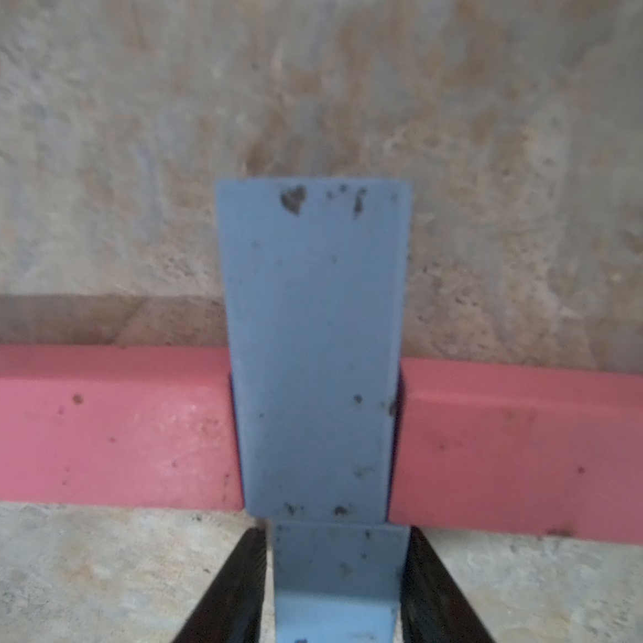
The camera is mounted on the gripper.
(1) Is the pink block at <537, 451> sitting left or right of the fingertips?
A) right
B) left
Solution: A) right
(2) How far vertically does the pink block at <537, 451> sit from the gripper's forward line, in the gripper's own frame?
A) 40 millimeters down
B) 40 millimeters up
Solution: B) 40 millimeters up
(3) Say the depth of the pink block at <537, 451>.
A) 36 millimeters
B) 19 millimeters
C) 67 millimeters
D) 10 millimeters
Solution: C) 67 millimeters
